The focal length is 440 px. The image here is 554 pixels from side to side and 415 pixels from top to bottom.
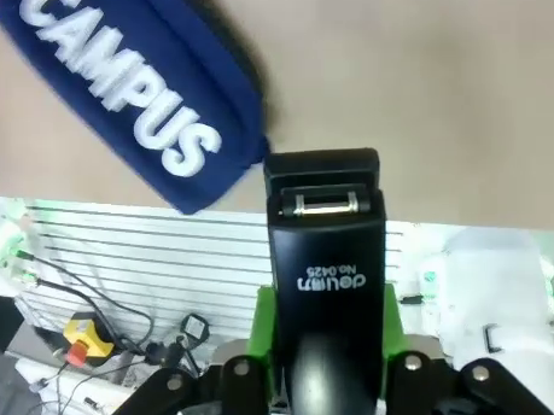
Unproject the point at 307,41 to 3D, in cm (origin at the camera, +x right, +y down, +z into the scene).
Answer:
(1.8, -10.5, 26.1)

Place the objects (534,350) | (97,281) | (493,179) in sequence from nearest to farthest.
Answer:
(493,179) → (534,350) → (97,281)

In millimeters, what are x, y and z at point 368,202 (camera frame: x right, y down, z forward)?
(23, -1, 107)

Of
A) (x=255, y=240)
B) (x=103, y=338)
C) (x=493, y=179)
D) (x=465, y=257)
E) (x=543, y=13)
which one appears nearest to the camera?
(x=543, y=13)

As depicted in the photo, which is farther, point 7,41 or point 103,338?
point 103,338

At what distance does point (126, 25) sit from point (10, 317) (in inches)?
85.20

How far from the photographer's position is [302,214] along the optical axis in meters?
0.11

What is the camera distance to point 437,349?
0.11 metres

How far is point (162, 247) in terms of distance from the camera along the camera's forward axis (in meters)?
0.62

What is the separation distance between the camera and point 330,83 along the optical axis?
10.87 inches

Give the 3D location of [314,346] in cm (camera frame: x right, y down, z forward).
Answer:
(1.0, 3.8, 11.2)

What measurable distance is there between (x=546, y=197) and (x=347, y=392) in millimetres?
264

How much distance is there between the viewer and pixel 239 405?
3.66 inches

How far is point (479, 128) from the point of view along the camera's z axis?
271mm

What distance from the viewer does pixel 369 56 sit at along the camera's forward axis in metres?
0.26

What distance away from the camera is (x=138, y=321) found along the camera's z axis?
75.6cm

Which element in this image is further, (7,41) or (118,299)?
(118,299)

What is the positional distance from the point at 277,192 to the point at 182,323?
64.5cm

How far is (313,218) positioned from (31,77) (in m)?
0.33

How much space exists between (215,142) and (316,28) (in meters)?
0.10

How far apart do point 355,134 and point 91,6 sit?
19.3cm

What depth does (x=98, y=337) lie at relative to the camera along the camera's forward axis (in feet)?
2.56

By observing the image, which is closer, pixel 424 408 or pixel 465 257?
pixel 424 408
